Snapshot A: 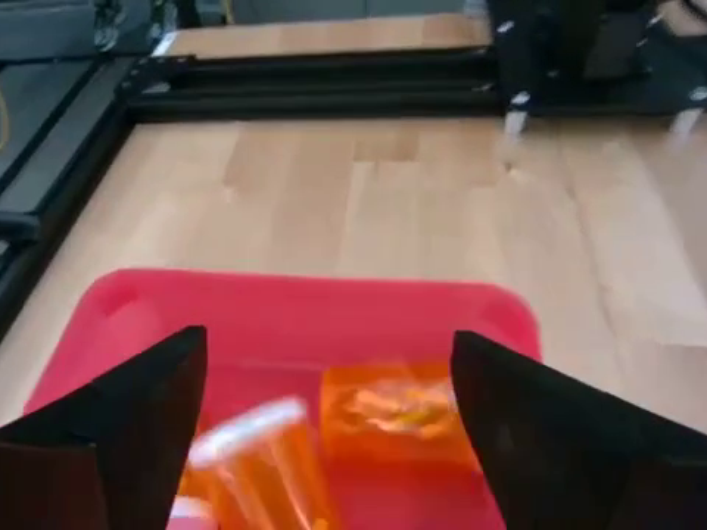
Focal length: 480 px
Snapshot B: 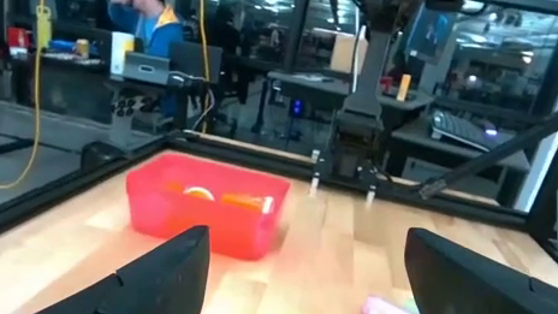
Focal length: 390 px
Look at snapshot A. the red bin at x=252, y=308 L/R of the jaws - Left.
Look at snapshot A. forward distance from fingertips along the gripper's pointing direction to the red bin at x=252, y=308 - 10 cm.
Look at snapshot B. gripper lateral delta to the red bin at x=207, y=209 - Left by 8 cm.
